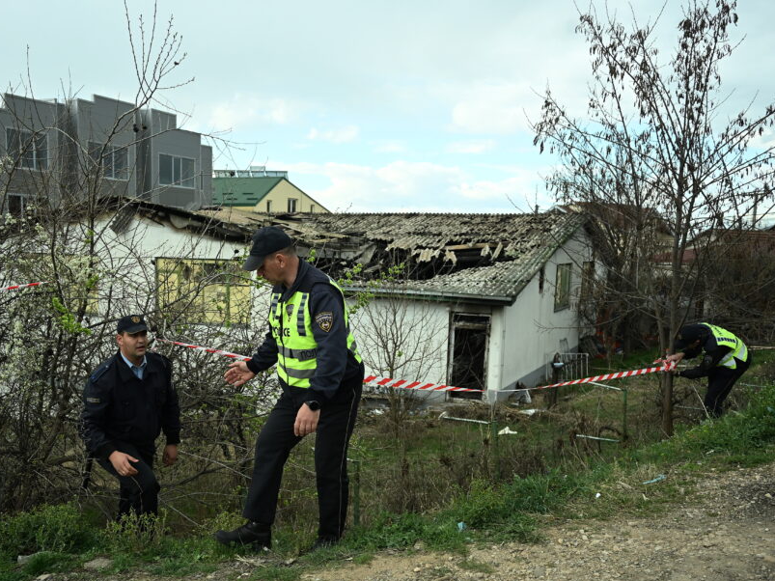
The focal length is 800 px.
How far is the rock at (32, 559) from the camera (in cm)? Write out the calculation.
Edge pixels: (16, 561), (47, 555)
Real size ~ 16.7 cm
Size in pixels = sqrt((47 - 16)**2 + (561 - 555)**2) = 32 px
Depth = focal length * real size / size in pixels = 800 * 16.7 / 32 = 417.5 cm
